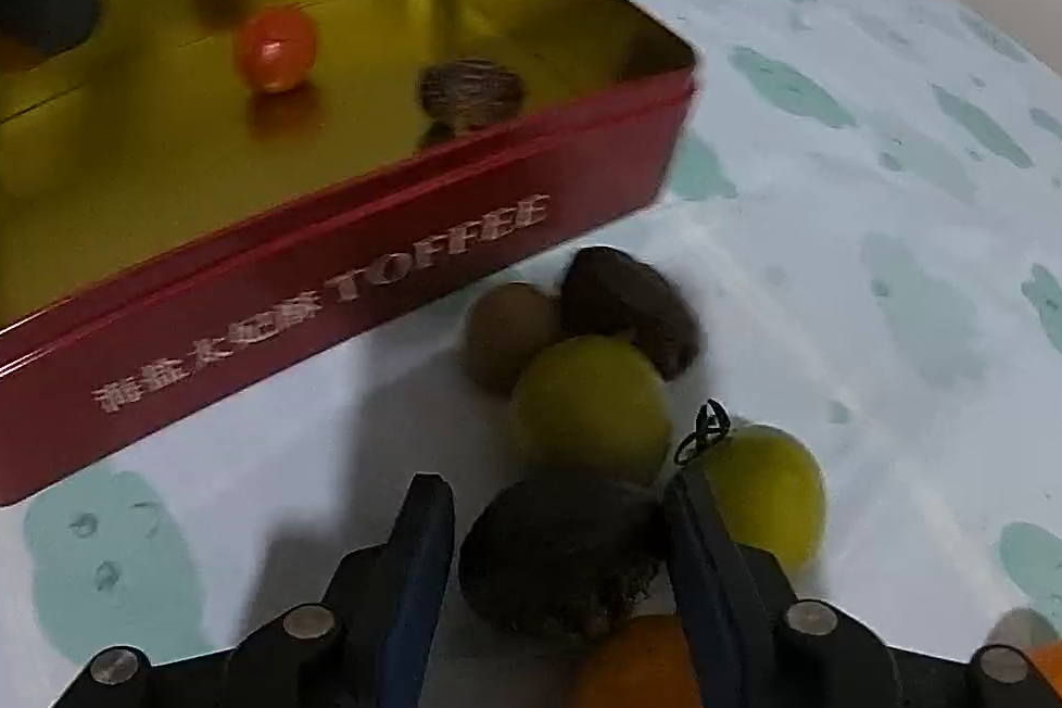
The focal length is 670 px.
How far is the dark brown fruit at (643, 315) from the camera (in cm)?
16.1
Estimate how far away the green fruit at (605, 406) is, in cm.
13.7
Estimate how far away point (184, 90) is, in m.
0.218
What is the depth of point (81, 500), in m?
0.127
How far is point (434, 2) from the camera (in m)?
0.273
